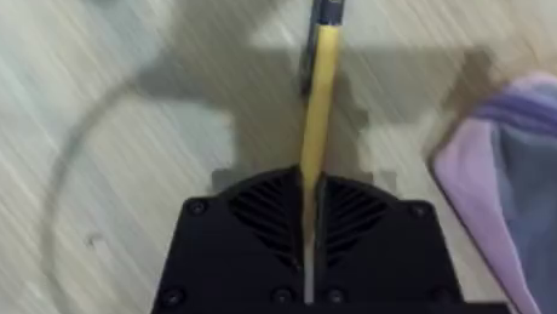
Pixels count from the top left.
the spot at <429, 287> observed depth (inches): 4
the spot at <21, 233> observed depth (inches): 8
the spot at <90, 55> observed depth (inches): 8
